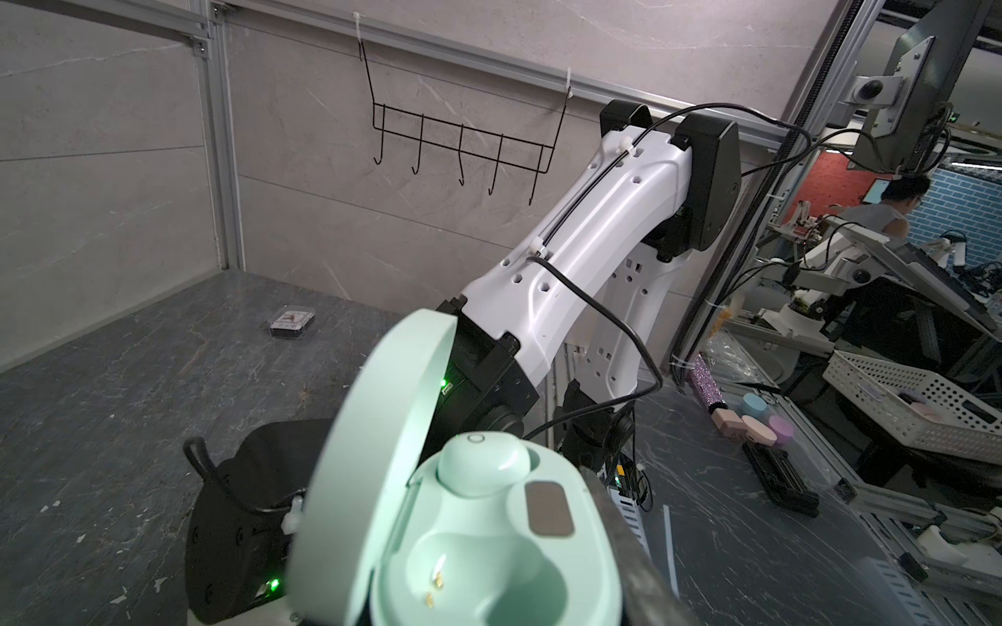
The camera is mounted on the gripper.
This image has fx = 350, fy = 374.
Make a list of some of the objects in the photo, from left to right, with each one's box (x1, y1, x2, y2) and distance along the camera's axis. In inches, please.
small clear plastic box: [268, 305, 315, 339], 24.5 in
black wire hook rack: [358, 38, 571, 206], 25.9 in
pink block: [711, 408, 747, 437], 25.7 in
blue round container: [742, 393, 768, 419], 28.2 in
pink block: [742, 415, 777, 447], 25.1 in

